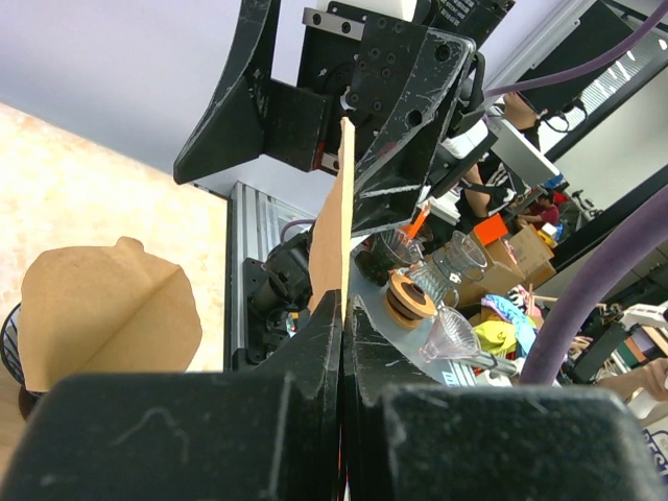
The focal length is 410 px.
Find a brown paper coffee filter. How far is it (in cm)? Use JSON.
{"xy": [105, 308], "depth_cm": 26.6}
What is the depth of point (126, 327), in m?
0.280
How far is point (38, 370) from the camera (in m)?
0.192
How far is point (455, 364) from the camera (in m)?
0.897
